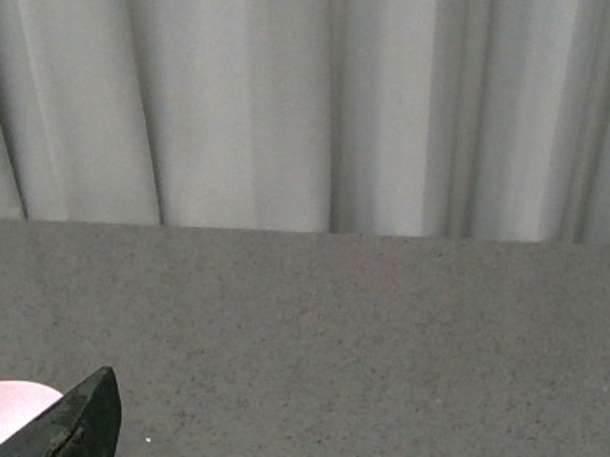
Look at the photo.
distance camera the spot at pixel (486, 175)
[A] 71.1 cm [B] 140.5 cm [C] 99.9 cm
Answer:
[A]
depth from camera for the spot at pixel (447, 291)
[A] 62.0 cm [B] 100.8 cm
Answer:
[A]
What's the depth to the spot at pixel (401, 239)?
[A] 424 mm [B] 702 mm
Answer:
[B]
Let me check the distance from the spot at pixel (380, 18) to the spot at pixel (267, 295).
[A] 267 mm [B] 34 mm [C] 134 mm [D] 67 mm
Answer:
[A]
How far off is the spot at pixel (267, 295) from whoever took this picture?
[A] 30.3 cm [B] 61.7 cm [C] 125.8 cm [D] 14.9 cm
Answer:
[B]
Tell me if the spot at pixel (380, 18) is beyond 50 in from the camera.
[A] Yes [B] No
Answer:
[B]
